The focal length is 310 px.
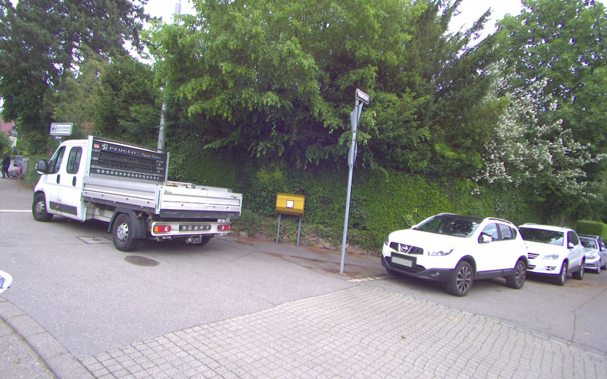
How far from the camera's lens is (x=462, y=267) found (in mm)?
6035

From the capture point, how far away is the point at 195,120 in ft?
30.0

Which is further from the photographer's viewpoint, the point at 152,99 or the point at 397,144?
the point at 152,99

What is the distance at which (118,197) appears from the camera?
6.14 metres

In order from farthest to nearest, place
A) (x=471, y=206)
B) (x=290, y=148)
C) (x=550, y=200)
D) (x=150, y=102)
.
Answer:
1. (x=550, y=200)
2. (x=150, y=102)
3. (x=471, y=206)
4. (x=290, y=148)

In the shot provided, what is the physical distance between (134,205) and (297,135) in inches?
183

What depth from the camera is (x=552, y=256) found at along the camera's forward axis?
870cm

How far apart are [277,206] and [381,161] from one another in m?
3.42

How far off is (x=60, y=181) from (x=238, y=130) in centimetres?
454

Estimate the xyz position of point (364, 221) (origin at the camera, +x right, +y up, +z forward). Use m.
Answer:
(1.82, -0.69, 9.61)

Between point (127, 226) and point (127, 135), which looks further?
point (127, 135)

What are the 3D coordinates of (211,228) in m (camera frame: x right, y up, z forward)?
(-2.01, -0.63, 6.75)

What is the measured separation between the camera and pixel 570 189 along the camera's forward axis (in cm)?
1189

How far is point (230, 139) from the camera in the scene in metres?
9.06

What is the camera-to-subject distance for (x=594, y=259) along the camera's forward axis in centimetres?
1253

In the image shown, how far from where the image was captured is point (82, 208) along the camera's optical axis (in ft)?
23.2

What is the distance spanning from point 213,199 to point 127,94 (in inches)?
280

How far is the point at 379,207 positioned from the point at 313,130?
304 cm

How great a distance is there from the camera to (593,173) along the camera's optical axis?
11778mm

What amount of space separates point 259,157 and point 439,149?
548 cm

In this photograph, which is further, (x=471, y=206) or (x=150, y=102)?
(x=150, y=102)

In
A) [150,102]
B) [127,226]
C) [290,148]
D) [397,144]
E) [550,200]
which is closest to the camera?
[127,226]

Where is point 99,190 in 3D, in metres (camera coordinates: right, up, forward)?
(-4.31, 0.15, 6.56)
